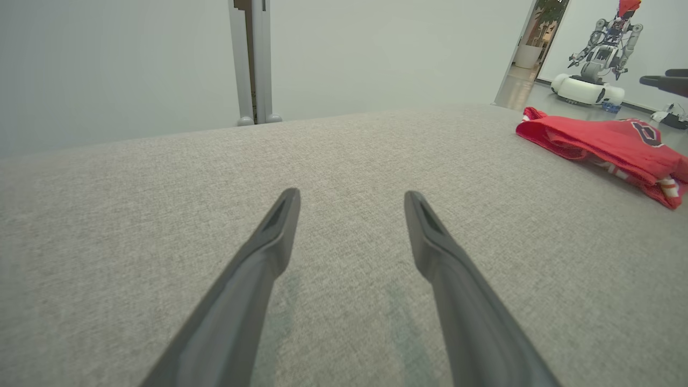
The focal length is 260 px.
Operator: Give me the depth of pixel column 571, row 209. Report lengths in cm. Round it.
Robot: 20 cm
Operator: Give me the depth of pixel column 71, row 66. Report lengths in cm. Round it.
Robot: 43 cm
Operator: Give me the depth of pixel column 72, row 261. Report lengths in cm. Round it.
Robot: 11 cm
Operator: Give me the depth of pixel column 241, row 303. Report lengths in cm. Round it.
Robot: 6 cm
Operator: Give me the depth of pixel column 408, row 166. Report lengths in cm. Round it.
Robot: 22 cm
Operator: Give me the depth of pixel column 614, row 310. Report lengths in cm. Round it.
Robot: 13 cm
